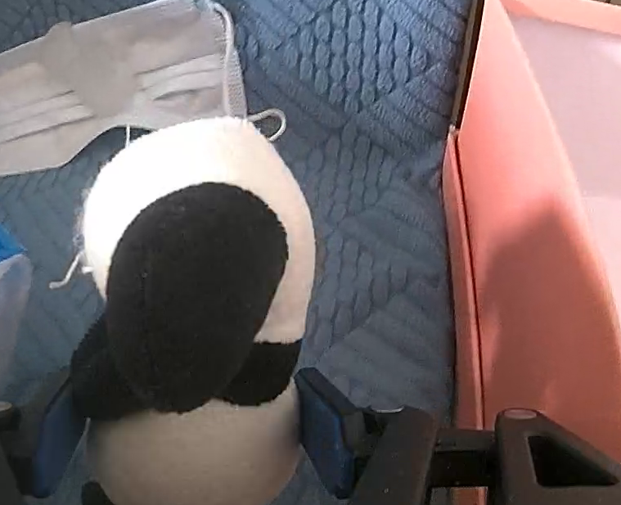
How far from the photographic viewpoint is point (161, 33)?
0.33 m

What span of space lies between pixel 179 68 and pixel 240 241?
272 mm

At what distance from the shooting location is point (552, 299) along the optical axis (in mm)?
167

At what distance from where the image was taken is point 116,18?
32.0 centimetres

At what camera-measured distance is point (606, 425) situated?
12.3cm

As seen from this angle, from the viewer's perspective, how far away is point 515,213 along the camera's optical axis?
210 mm

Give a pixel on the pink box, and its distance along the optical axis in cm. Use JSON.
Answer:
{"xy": [545, 187], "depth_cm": 18.0}

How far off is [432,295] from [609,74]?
145 millimetres

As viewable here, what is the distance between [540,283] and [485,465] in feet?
0.34

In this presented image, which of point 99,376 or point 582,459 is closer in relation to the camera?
point 582,459

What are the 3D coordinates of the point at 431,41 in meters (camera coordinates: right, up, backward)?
(0.065, 0.106, -0.294)

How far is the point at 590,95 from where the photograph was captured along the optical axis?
284mm

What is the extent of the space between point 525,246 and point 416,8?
14.8 centimetres

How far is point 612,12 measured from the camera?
0.25 meters

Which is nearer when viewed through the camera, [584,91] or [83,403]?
[83,403]

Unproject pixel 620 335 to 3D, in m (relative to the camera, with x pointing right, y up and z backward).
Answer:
(0.072, -0.019, -0.125)

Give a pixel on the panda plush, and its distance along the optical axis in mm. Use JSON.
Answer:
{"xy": [201, 302], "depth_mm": 90}

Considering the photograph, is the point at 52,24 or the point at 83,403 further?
the point at 52,24

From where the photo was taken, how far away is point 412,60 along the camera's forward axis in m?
0.30
